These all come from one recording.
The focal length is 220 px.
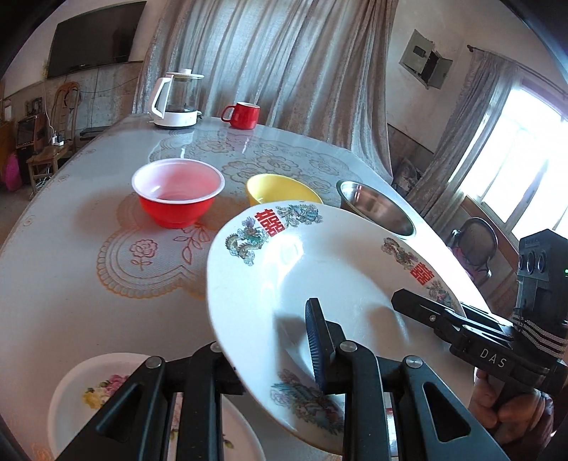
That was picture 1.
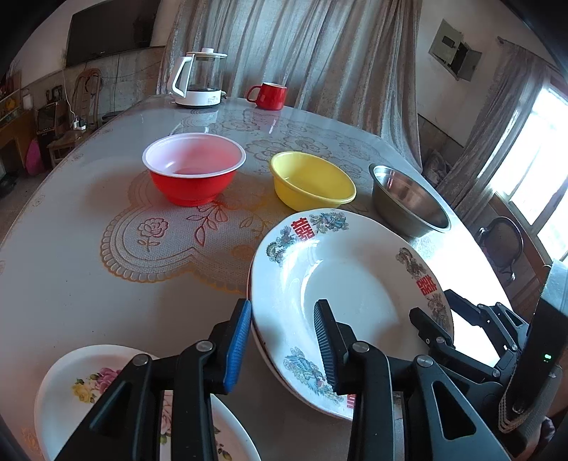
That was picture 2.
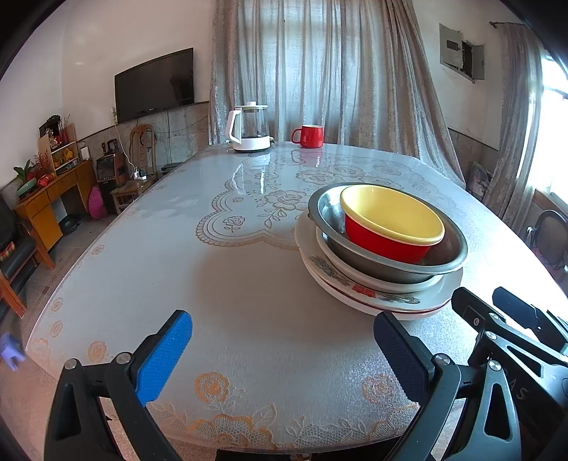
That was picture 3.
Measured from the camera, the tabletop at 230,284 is 218 mm away.
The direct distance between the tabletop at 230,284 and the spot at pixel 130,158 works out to 2455 mm.
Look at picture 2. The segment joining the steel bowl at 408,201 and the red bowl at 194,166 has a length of 362 mm.
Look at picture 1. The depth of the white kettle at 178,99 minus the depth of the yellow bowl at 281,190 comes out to 102 mm.
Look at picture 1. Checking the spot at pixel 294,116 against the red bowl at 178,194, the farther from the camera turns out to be the spot at pixel 294,116.
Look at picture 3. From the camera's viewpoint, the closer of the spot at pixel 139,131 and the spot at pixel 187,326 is the spot at pixel 187,326.
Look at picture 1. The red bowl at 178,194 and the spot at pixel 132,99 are 1813 mm apart.
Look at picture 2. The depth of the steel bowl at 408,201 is 351 mm.
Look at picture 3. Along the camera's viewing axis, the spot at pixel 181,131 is 1767 mm out.
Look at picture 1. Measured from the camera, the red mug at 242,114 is 595 mm away.
